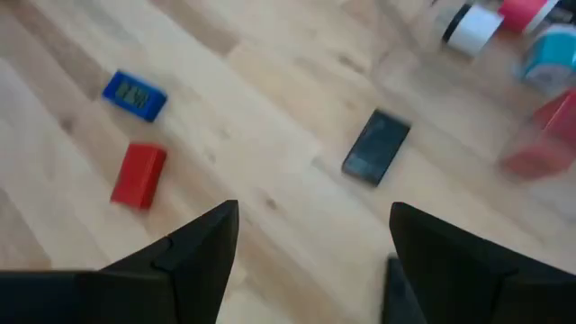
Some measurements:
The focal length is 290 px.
Which way should the end effector shift to line up with the red charger block at 137,183, left or right? Use a full sentence. To center on the red charger block at 137,183, the arm must translate left.
From the camera, how far is the red charger block at 137,183? In centimeters, please. Use a full sentence. Seen from the camera, the red charger block at 137,183 lies at a depth of 27.7 cm.
